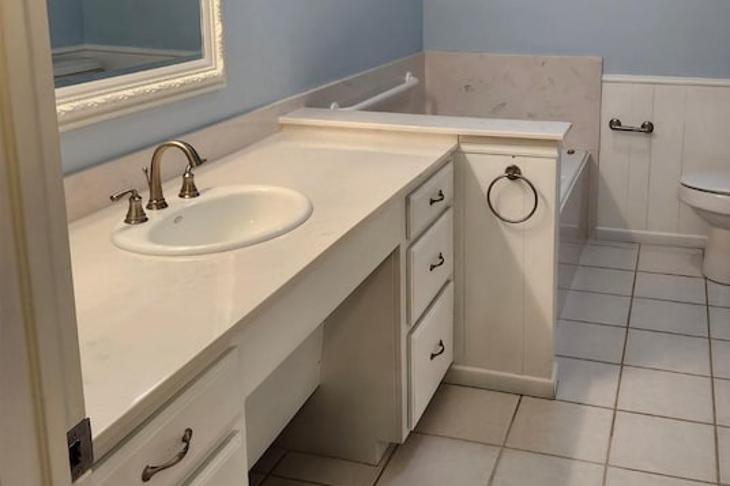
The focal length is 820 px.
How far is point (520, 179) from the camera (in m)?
2.361
